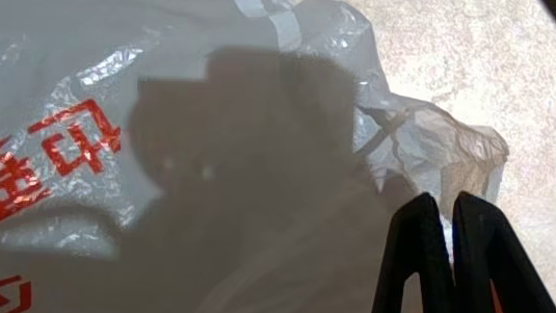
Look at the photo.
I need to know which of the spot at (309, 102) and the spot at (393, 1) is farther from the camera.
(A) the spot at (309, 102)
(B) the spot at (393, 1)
(B)
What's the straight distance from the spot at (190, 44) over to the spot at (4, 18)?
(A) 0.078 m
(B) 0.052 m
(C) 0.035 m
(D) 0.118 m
(B)
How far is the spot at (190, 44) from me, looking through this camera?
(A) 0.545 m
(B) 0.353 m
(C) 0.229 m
(C)
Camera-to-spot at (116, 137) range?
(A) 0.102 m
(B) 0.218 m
(B)
